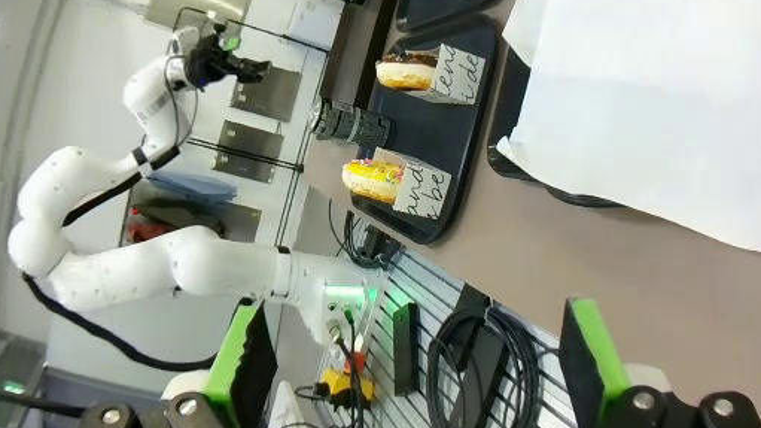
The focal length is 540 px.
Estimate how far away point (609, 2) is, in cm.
37.5
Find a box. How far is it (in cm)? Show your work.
Position in the image: (423, 187)
Endpoints: (399, 211), (415, 160)
Size in pixels = sqrt((415 - 399)**2 + (211 - 160)**2) = 53 px
Physical size ~ 5.8 cm
Depth = focal length * physical size / size in pixels = 540 * 5.8 / 53 = 59.1 cm
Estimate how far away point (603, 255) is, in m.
0.357
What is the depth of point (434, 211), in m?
0.563
